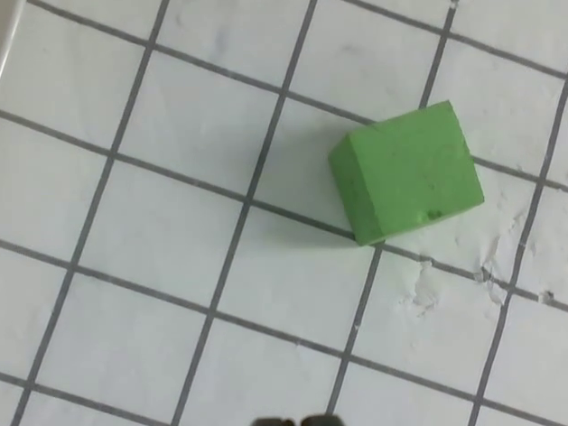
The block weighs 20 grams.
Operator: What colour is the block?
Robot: The block is green.
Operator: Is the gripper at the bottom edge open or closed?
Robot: It looks closed or nearly closed
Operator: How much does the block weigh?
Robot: The block weighs 20 grams.
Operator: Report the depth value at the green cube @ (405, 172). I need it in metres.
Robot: About 0.256 meters from the camera.
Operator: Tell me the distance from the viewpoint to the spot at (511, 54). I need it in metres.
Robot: Somewhere near 0.308 meters.
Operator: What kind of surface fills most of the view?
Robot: White tiles with grey grout lines
